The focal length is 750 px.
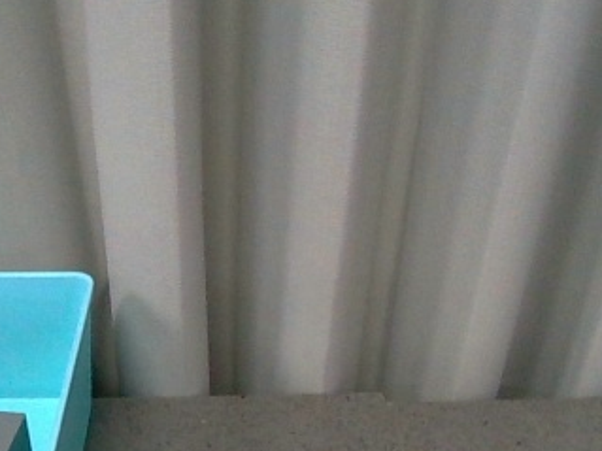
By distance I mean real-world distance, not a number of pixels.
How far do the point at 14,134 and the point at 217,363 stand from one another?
22.5 centimetres

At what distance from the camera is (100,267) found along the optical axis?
528mm

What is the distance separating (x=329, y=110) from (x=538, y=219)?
161mm

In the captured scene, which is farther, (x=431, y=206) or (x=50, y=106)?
(x=431, y=206)

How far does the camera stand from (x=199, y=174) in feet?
1.574

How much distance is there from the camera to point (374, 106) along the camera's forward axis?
479mm

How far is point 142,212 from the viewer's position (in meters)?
0.480

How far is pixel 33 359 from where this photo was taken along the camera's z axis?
50.4cm

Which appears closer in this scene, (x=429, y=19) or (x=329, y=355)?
(x=429, y=19)

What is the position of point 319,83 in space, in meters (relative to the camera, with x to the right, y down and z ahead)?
(0.010, -0.083, 0.464)

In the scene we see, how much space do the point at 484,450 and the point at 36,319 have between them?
0.317 m

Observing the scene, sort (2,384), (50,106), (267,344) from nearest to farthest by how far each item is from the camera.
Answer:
(50,106), (2,384), (267,344)

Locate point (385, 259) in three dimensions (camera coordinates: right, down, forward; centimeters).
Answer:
(6.0, 2.6, 55.7)

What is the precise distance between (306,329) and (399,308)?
8.1 centimetres

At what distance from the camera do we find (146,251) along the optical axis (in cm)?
49.2

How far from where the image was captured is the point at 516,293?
540mm

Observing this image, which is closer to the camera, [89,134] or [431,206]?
[89,134]

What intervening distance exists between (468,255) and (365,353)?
112mm

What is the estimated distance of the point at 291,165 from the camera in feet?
1.629

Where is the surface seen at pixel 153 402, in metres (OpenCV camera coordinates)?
(-0.107, 0.129, 0.531)

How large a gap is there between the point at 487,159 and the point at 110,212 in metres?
0.244

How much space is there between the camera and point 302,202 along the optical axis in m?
0.501

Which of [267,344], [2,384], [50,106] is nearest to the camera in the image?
[50,106]
